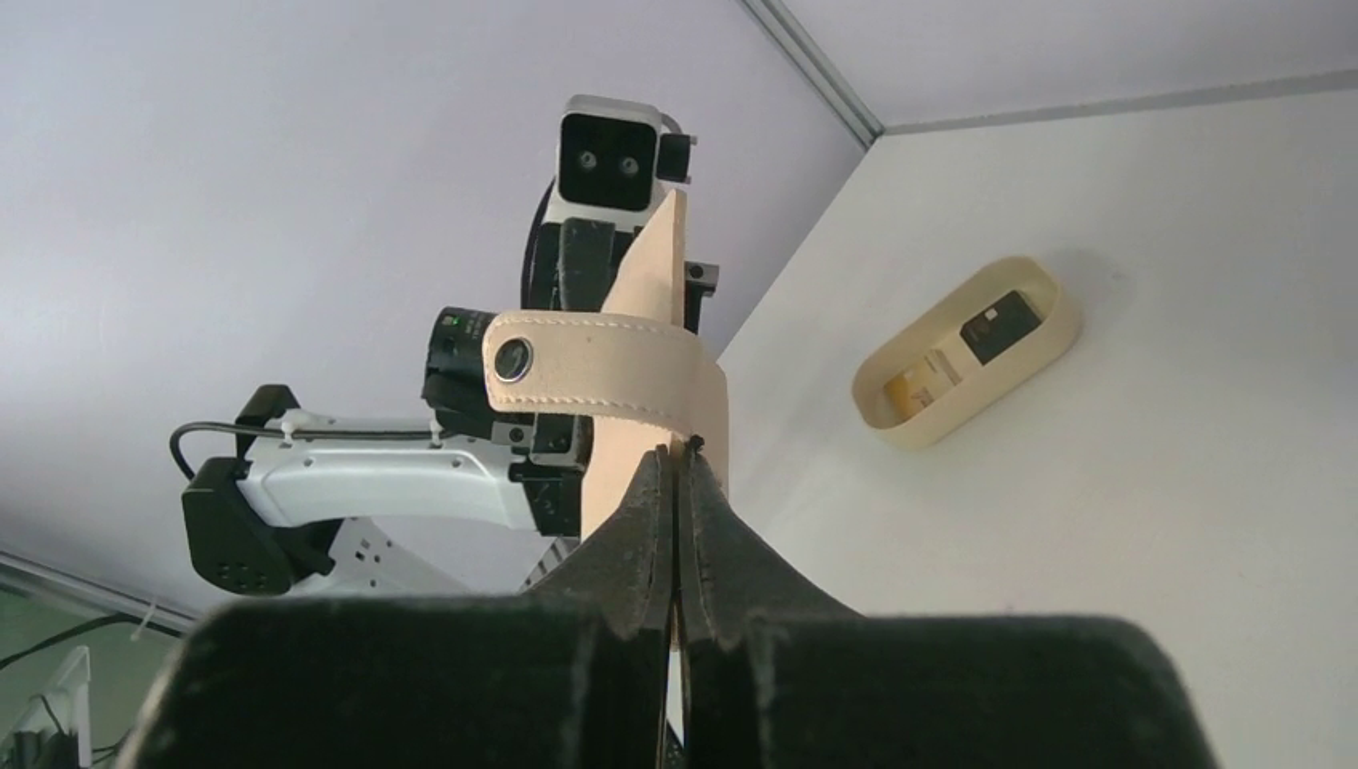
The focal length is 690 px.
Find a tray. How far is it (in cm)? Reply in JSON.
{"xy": [980, 401], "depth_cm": 55.6}
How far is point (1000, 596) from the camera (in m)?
0.469
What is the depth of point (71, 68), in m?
0.645
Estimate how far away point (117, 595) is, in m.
0.764
